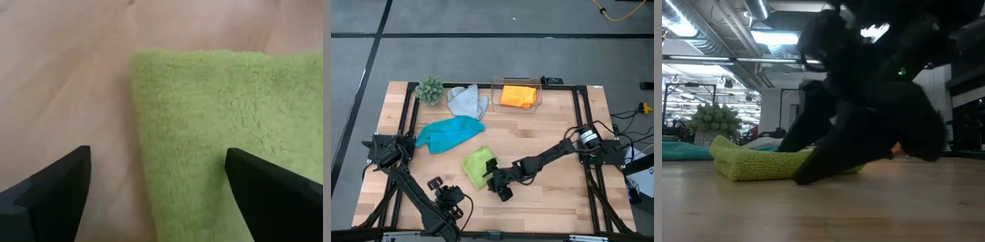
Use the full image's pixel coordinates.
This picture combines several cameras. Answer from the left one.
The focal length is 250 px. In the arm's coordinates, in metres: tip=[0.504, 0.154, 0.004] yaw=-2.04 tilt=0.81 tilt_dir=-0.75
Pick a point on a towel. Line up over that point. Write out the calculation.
Towel: pixel (231, 115)
Where the gripper would land: (150, 168)
Gap right in the image ≈ 0.044 m
Gap up in the image ≈ 0.029 m
Image right, in the arm's axes = (cos(yaw), sin(yaw)) = (cos(-2.04), sin(-2.04)) = (-0.452, -0.892)
Image up, in the arm's axes = (-sin(yaw), cos(yaw)) = (0.892, -0.452)
Move = gap right × image right + gap up × image up = 0.044 × (-0.452, -0.892) + 0.029 × (0.892, -0.452) = (0.006, -0.052) m
Goal = tip + move = (0.504, 0.154) + (0.006, -0.052) = (0.510, 0.102) m
Length of the move = √(0.006² + (-0.052)²) = 0.052 m
Lined up to begin with (within 0.02 m)? 0.052 ≥ 0.02, so no
